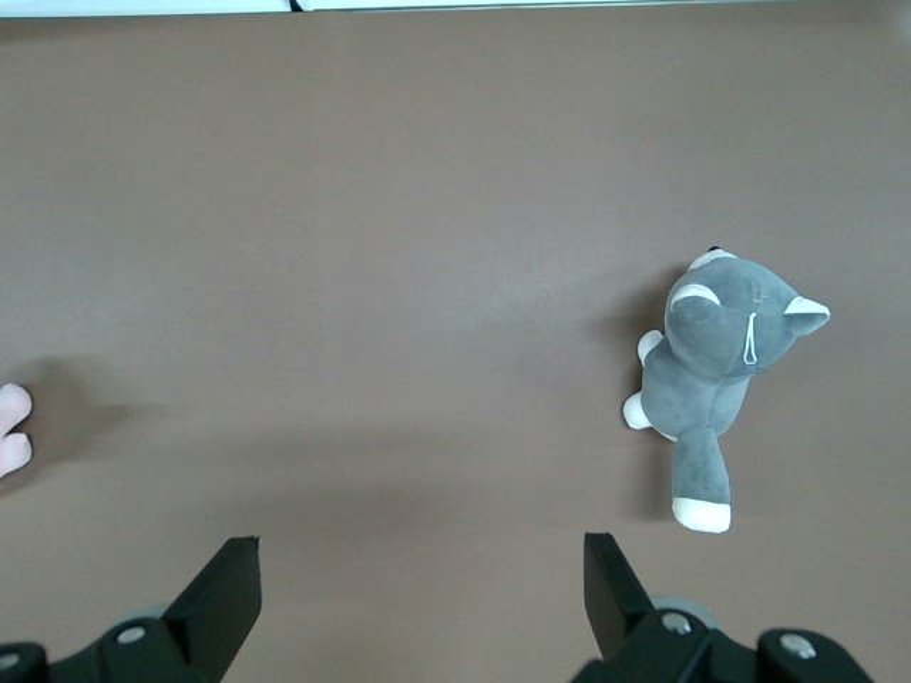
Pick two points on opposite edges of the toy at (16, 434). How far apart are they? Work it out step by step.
Physical span: about 9.2 cm
Edge pixels: (16, 384), (16, 468)
Apparent span = 468 - 384 = 84 px
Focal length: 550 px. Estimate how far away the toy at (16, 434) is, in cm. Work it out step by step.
Depth = focal length * physical span / apparent span = 550 * 9.2 / 84 = 60.2 cm
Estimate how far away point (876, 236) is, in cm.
63.1
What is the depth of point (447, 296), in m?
0.63
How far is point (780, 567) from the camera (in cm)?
63.1
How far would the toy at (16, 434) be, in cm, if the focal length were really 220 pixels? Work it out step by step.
Depth = focal length * physical span / apparent span = 220 * 9.2 / 84 = 24.1 cm
